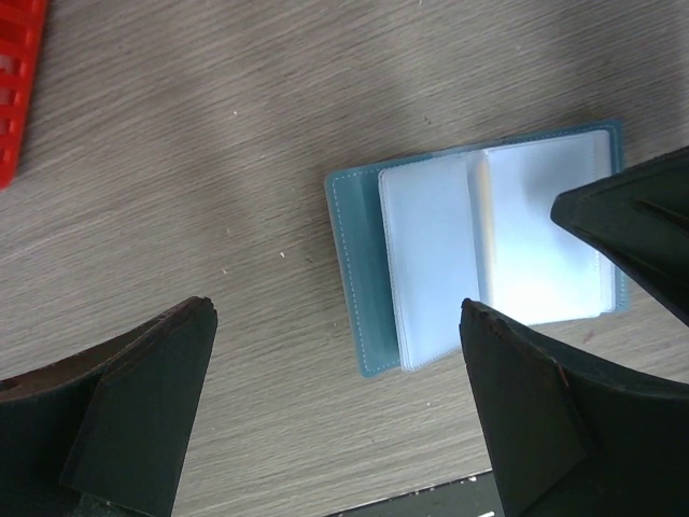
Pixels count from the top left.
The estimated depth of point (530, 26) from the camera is 20.5 centimetres.
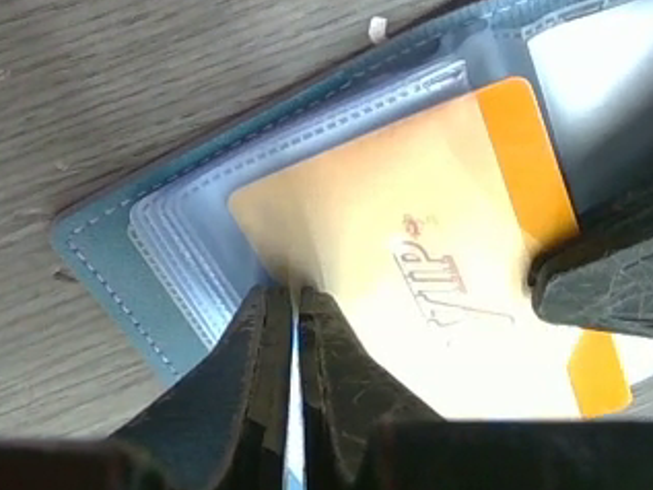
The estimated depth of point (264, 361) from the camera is 10.2 centimetres.
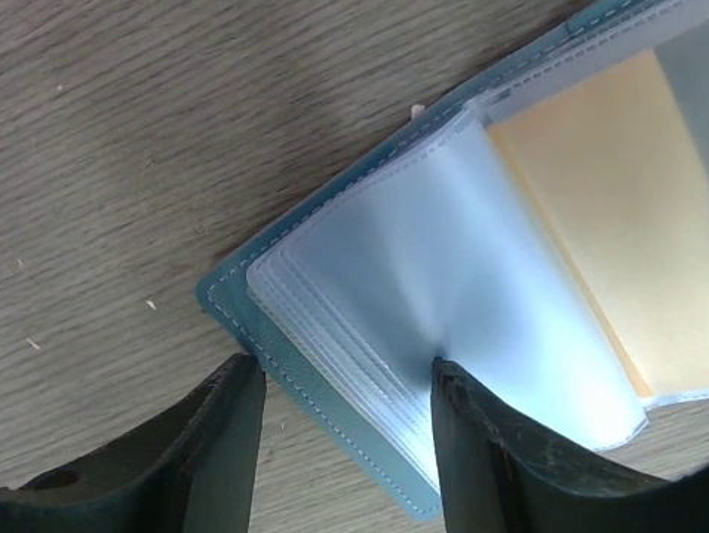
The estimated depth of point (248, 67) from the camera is 12.6 centimetres.
